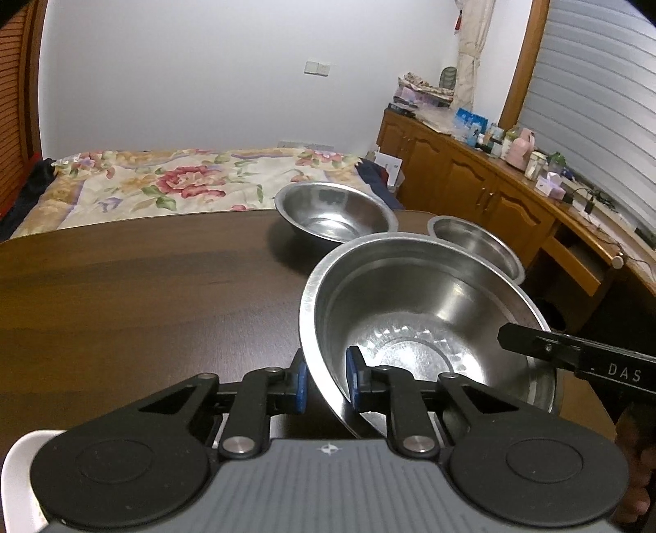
Query: The cluttered sideboard at (492, 181) is it farther from camera than the large steel bowl at (414, 324)? Format: JSON
Result: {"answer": true}
Query: Check whether the point at (158, 300) lies at a greater depth than the point at (96, 210). Format: JSON
Result: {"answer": false}
Query: What's the depth of the dark wooden table at (144, 295) in this frame? (Unit: cm) Roughly is fine. Format: JSON
Result: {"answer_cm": 23}
Query: From where the camera sits, does the point at (286, 48) lie nearer than the point at (304, 178)? Format: JSON
Result: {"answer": false}
Query: Which is nearer to the camera, would you say: the point at (253, 500) or the point at (178, 228)? Format: JSON
Result: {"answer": "point at (253, 500)"}
